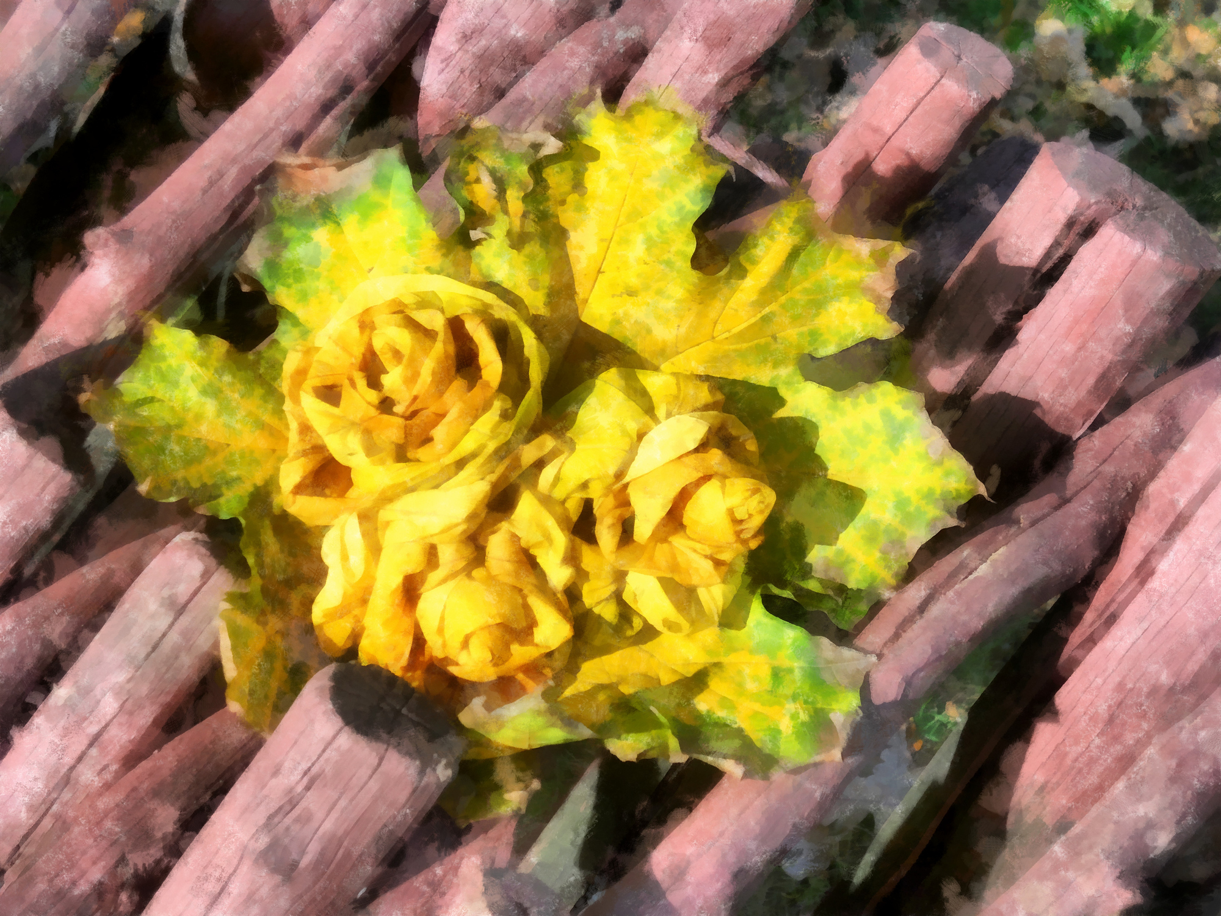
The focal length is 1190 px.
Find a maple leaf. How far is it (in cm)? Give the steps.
Location: (686, 300)
Endpoints: (544, 171), (894, 334)
Apparent size = √((894 - 544)² + (334 - 171)²) = 386 px
True size ≈ 11.4 cm
Distance from the camera = focal length × true size / apparent size = 1190 × 11.4 / 386 = 35.1 cm
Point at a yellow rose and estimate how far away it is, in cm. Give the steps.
Location: (660, 496)
Endpoints: (638, 371), (687, 630)
Apparent size = √((687 - 638)² + (630 - 371)²) = 264 px
True size ≈ 7.1 cm
Distance from the camera = focal length × true size / apparent size = 1190 × 7.1 / 264 = 32.0 cm
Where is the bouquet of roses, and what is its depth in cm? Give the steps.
Location: (549, 449)
Endpoints: (91, 394), (952, 523)
Apparent size = √((952 - 91)² + (523 - 394)²) = 871 px
True size ≈ 24.9 cm
Distance from the camera = focal length × true size / apparent size = 1190 × 24.9 / 871 = 34.0 cm
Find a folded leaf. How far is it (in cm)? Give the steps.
Location: (271, 613)
Endpoints: (264, 730), (273, 481)
Apparent size = √((273 - 264)² + (730 - 481)²) = 249 px
True size ≈ 7.3 cm
Distance from the camera = focal length × true size / apparent size = 1190 × 7.3 / 249 = 34.9 cm
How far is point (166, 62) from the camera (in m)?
0.464
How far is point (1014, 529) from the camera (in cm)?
38.4
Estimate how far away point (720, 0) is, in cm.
40.1
